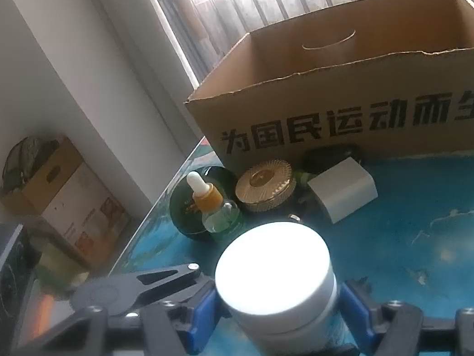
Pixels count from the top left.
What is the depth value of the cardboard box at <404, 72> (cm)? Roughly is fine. About 25 cm from the camera.
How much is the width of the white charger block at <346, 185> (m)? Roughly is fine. That'd be about 0.05 m.
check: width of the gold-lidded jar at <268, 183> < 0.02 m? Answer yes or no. no
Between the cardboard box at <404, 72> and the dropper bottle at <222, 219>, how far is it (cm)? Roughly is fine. Best guess: 20 cm.
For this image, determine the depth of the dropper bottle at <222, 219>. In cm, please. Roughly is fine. Approximately 28 cm.
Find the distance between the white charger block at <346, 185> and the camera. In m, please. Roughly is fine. 0.29 m, roughly.
